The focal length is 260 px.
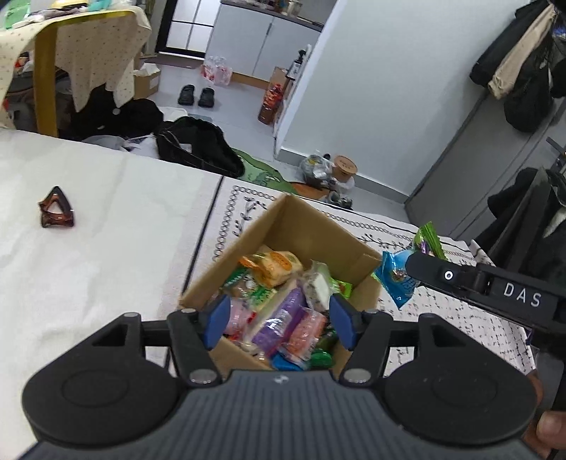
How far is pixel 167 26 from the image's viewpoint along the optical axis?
6.563ft

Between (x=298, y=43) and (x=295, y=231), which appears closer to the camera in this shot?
(x=295, y=231)

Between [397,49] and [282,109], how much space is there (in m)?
0.820

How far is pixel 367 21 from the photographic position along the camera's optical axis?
2.857 ft

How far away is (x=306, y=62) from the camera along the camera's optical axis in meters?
1.215

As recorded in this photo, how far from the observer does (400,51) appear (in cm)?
95.8

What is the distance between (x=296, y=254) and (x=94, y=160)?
0.391 meters

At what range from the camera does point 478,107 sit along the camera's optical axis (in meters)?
1.061

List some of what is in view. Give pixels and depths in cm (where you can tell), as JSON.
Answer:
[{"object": "packet", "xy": [400, 276]}, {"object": "cardboard box", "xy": [311, 226], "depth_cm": 33.4}]

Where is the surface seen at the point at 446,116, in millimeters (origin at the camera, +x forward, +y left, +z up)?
(1177, -953, 686)

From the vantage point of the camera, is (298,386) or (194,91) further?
(194,91)

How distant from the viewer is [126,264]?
0.949 ft

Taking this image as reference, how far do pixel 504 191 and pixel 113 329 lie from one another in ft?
3.359

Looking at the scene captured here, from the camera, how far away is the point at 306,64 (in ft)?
3.946

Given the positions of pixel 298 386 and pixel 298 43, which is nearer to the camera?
pixel 298 386

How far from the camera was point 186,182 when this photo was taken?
418 mm

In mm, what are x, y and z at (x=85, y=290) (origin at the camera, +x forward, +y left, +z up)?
(244, 230, -64)

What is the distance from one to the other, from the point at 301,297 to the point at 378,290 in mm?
90
